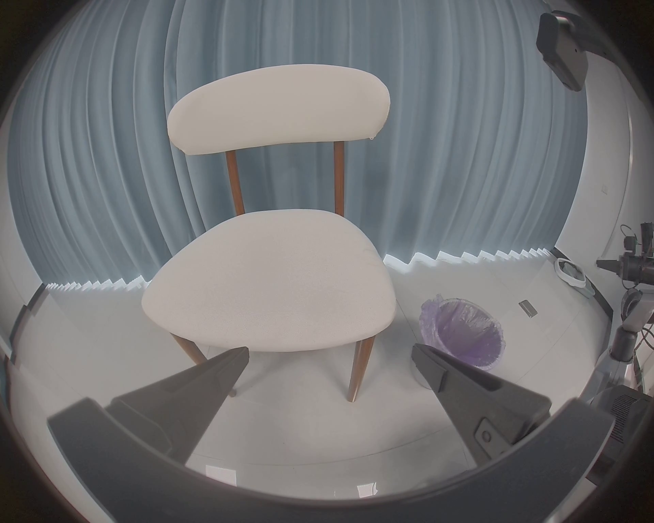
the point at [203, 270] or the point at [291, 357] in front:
The point at [203, 270].
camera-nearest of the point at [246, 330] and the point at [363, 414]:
The point at [246, 330].
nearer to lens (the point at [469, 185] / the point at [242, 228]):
The point at [242, 228].
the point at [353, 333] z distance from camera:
18.5 centimeters.
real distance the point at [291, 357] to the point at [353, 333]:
49.0 centimeters.
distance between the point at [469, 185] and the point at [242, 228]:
108.1 centimeters.
